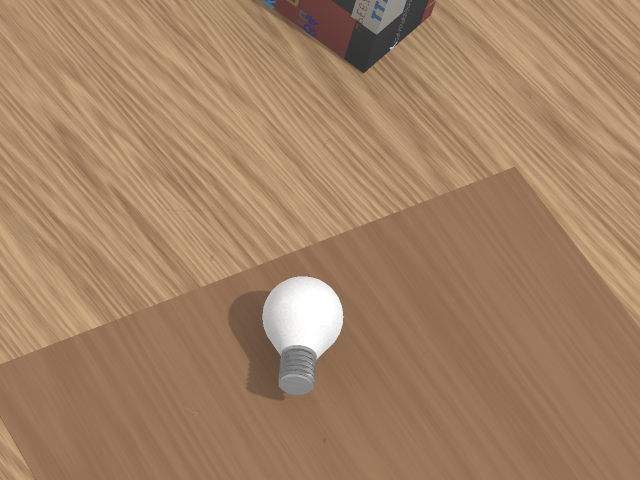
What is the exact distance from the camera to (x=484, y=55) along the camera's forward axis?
0.845 m

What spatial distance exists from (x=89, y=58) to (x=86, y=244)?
10.0 cm

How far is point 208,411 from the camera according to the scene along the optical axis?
2.300 feet

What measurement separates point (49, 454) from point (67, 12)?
22.3 cm

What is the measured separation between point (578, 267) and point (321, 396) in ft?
0.448

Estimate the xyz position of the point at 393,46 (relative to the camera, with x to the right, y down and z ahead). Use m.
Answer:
(0.033, -0.088, 0.834)

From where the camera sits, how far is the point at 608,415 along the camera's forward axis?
0.738 m

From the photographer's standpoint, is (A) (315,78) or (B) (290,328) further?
(A) (315,78)

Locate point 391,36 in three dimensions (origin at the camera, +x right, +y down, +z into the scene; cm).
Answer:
(3.2, -9.1, 82.2)

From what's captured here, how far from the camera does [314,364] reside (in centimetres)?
70.3

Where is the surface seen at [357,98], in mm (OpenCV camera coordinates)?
(17, -63, 813)

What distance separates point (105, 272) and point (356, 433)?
11.9cm

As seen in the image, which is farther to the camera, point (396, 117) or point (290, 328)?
point (396, 117)

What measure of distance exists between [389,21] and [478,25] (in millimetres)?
67

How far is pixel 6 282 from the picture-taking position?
71.8cm

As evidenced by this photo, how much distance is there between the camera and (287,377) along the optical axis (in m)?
0.693

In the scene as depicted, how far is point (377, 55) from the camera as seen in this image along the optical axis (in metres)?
0.822

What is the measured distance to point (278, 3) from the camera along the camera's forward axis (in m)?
0.830

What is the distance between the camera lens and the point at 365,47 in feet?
2.661

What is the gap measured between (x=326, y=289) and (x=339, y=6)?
155mm

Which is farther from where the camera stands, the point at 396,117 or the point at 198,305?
the point at 396,117
